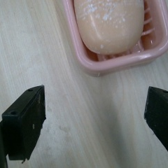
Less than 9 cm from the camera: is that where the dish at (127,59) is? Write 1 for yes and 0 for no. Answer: 0
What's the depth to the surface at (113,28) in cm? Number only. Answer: 12.0
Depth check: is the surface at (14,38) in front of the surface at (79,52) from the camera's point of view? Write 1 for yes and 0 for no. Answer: 0
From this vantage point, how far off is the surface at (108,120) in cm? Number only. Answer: 16.0
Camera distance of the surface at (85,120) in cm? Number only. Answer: 16.2
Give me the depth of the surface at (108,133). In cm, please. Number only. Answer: 16.0
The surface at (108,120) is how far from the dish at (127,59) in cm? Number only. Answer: 6.7
